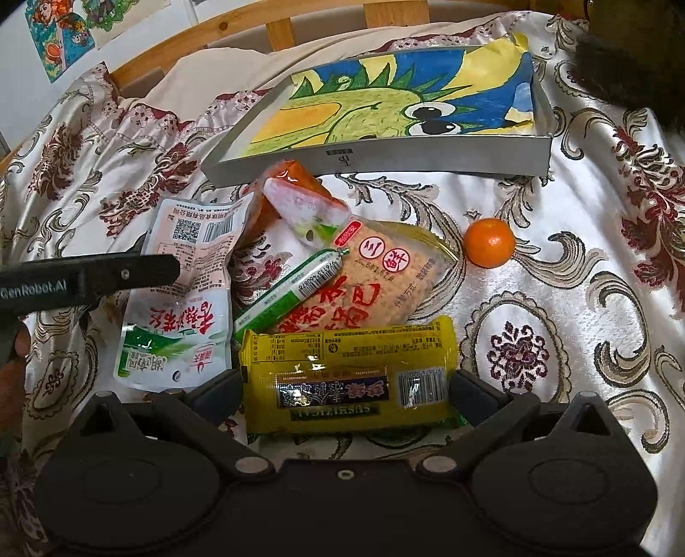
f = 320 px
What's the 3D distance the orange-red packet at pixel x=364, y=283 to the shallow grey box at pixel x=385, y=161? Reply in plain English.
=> The shallow grey box at pixel x=385, y=161 lies at a distance from the orange-red packet at pixel x=364, y=283 of about 11.5 cm.
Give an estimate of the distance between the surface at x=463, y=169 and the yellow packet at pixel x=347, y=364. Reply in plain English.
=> The direct distance between the surface at x=463, y=169 and the yellow packet at pixel x=347, y=364 works out to 17.4 cm.
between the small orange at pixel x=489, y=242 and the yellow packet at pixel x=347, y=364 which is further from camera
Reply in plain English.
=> Of the small orange at pixel x=489, y=242 and the yellow packet at pixel x=347, y=364, the one with the larger depth is the small orange.
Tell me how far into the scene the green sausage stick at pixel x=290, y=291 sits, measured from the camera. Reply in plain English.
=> Looking through the camera, the green sausage stick at pixel x=290, y=291 is about 19.0 cm away.
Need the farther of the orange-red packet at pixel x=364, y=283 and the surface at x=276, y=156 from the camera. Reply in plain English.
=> Between the surface at x=276, y=156 and the orange-red packet at pixel x=364, y=283, the one that lies farther from the camera is the surface at x=276, y=156.
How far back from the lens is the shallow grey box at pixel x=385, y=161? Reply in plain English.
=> The shallow grey box at pixel x=385, y=161 sits 24.0 cm from the camera.
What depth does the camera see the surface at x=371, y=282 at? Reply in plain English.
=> From the look of it, the surface at x=371, y=282 is 18.6 cm from the camera.
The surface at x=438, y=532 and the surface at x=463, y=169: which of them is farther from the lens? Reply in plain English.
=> Between the surface at x=438, y=532 and the surface at x=463, y=169, the one lying at greater depth is the surface at x=463, y=169.
